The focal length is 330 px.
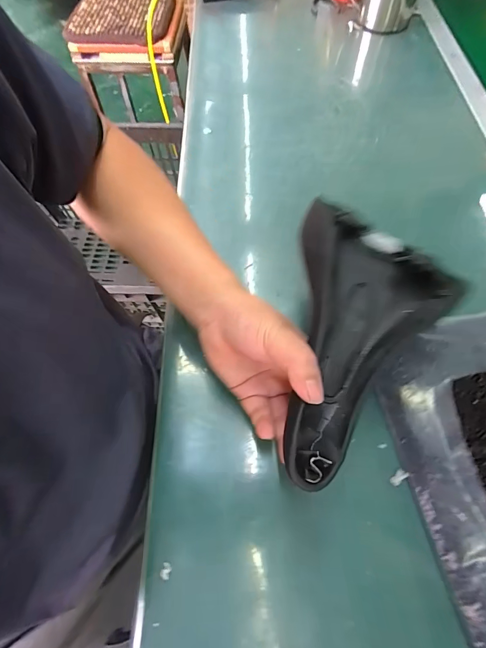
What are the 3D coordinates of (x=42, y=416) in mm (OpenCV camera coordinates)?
(-137, 63, 228)

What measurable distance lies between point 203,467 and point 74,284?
21.1 cm

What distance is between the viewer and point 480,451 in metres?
0.287

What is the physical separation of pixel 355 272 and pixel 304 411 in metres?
0.152

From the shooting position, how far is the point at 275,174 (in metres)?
0.503

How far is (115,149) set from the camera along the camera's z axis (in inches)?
12.29

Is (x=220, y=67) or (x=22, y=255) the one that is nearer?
(x=22, y=255)

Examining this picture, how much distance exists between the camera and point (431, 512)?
0.285 metres

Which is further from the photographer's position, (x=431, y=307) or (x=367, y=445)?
(x=367, y=445)

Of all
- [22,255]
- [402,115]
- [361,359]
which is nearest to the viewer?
[22,255]

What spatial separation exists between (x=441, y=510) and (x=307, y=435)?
0.159 meters

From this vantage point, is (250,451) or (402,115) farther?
(402,115)

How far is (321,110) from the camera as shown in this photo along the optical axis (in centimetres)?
57.1

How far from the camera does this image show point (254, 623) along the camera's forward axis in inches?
10.84

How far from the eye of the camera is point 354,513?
309 mm

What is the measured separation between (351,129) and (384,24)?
325 millimetres

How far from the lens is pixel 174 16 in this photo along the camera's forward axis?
114.1 cm

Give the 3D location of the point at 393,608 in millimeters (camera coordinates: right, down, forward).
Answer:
(126, 238, 275)

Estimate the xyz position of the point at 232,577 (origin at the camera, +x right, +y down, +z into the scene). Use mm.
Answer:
(-9, 222, 289)

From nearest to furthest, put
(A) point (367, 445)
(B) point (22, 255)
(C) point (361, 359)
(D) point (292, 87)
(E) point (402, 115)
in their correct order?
(B) point (22, 255), (C) point (361, 359), (A) point (367, 445), (E) point (402, 115), (D) point (292, 87)

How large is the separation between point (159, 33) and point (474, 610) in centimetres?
158.5

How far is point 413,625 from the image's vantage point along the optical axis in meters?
0.269

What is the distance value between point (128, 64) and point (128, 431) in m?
1.388
